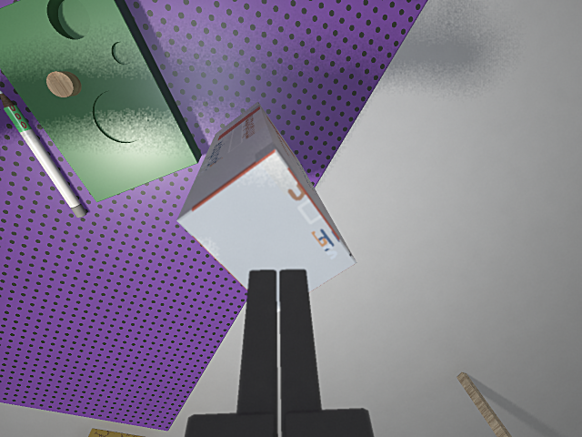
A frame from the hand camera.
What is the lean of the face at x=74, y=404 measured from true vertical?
About 90 degrees

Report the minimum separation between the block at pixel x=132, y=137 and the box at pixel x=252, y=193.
About 2 centimetres

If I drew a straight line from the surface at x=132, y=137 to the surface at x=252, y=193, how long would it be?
About 20 centimetres

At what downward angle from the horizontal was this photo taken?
About 63 degrees

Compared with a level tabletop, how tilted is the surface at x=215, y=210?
About 0 degrees

